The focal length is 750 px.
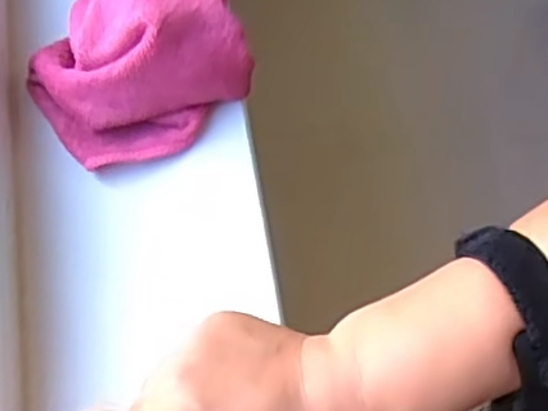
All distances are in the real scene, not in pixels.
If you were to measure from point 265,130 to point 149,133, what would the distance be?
174.9cm

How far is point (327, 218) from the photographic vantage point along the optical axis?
2.338 m

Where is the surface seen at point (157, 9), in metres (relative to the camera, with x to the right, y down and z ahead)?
(-0.057, -0.096, 0.387)

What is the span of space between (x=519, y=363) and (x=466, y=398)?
2.5cm

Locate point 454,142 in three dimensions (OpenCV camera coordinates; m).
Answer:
(0.520, -0.178, 2.195)

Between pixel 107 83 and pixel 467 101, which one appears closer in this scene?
pixel 107 83

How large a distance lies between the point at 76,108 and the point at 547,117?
6.256ft

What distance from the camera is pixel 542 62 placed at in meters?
1.997

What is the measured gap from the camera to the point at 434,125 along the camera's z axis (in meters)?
2.188

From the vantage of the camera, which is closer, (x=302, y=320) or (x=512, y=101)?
(x=512, y=101)

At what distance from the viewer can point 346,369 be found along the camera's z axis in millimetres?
296

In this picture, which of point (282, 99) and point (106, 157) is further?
point (282, 99)

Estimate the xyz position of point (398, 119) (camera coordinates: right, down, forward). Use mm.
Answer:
(354, -241, 2185)

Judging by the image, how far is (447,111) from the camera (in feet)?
7.067

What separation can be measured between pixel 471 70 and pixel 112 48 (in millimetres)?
1788

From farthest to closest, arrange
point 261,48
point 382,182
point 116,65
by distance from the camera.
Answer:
point 382,182, point 261,48, point 116,65

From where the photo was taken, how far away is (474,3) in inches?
76.49

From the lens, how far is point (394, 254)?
2392 mm

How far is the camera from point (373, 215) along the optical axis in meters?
2.322

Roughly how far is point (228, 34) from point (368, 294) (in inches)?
80.52

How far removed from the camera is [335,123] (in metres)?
2.202

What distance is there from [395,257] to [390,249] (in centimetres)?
3.3

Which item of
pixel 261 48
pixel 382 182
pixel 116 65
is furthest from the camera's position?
pixel 382 182
